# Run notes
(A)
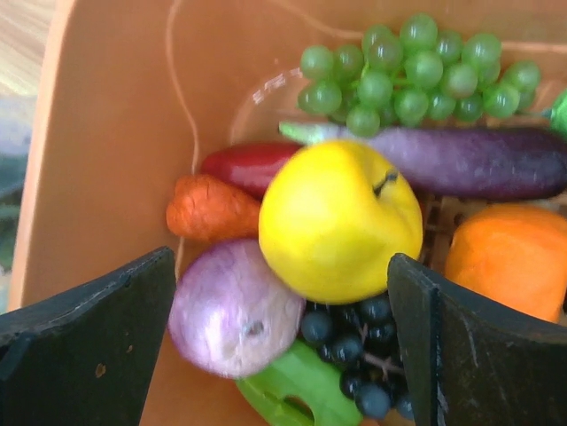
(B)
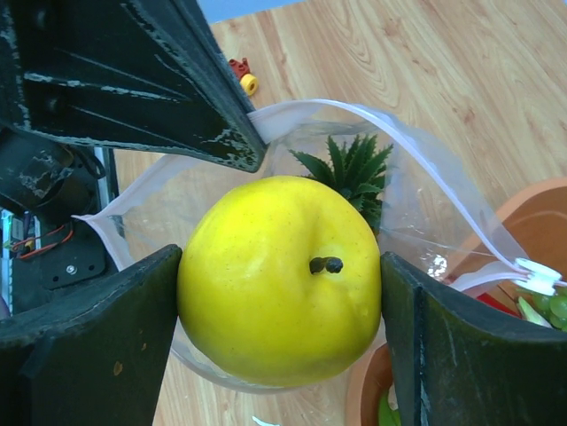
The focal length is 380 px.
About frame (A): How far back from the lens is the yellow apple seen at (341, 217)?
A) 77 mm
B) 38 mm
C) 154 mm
C) 154 mm
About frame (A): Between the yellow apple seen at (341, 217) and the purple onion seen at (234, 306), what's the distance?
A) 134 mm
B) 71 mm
B) 71 mm
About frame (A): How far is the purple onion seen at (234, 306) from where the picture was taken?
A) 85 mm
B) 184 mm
B) 184 mm
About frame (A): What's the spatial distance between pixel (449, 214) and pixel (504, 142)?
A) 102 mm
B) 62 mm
B) 62 mm
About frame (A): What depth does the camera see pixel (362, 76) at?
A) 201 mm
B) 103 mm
A) 201 mm
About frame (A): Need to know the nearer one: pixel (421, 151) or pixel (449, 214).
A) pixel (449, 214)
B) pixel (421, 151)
B) pixel (421, 151)
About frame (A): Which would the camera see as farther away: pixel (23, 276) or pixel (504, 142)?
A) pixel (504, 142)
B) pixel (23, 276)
A) pixel (504, 142)
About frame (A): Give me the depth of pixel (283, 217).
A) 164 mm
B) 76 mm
A) 164 mm
